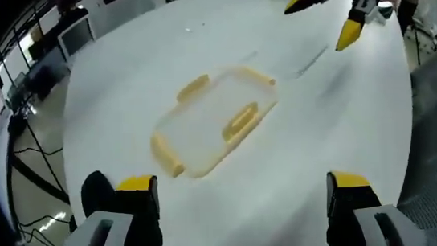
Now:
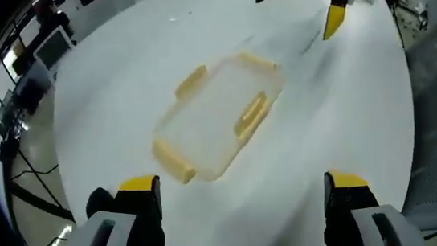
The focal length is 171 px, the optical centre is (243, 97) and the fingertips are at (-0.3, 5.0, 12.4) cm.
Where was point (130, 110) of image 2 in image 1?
[135, 108]
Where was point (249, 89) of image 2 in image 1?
[245, 100]
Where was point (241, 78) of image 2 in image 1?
[239, 89]
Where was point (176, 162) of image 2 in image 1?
[168, 158]
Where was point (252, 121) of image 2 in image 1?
[241, 129]
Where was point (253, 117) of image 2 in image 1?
[242, 125]
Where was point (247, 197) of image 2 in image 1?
[234, 197]
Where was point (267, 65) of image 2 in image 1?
[265, 79]
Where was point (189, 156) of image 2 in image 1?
[180, 154]
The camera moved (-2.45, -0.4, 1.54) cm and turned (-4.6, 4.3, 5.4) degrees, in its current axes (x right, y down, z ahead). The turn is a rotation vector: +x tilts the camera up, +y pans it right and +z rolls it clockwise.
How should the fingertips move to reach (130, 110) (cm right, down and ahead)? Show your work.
Same point in image 1: (135, 108)
Lens distortion: too large to triangulate
Estimated depth ≈ 22.8 cm
Right of the camera ≈ -17.8 cm
Down from the camera ≈ 2.1 cm
From the fingertips = (right, down, depth) − fingertips = (-17.8, 2.1, 22.8) − (-0.3, 5.0, 12.4) = (-17.5, -2.9, 10.4) cm
Between the fingers? no
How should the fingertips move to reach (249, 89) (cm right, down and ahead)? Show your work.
Same point in image 1: (245, 100)
Lens distortion: small
Corrected for the turn = (245, 100) rotated by (4.6, -4.3, -5.4) degrees = (232, 87)
Disparity in x = 232 − 249 = -17 px
Pixels from centre = 232 − 243 = -11 px
Depth = (focal length × move right − pixels from centre × move ahead) ÷ disparity = (171 × (-2.45) − (-11) × 1.54) ÷ (-17) = (-418.95 − (-16.94)) ÷ (-17) = -402.01 ÷ (-17) = 23.6 cm
Right of the camera = (x − centre x) × depth ÷ focal length = (249 − 243) × 23.6 ÷ 171 = 0.8 cm
Down from the camera = (y − centre y) × depth ÷ focal length = (89 − 97) × 23.6 ÷ 171 = -1.1 cm
From the fingertips = (right, down, depth) − fingertips = (0.8, -1.1, 23.6) − (-0.3, 5.0, 12.4) = (1.1, -6.1, 11.2) cm
Between the fingers? no
